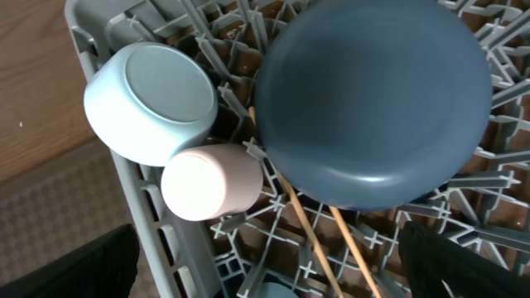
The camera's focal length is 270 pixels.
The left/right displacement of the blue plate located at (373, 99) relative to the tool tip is 3.2 in right.
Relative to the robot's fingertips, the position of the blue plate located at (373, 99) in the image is higher.
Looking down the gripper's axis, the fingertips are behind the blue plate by 4.9 in.
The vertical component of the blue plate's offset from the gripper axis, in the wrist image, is 0.8 in up.
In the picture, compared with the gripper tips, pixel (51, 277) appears lower.
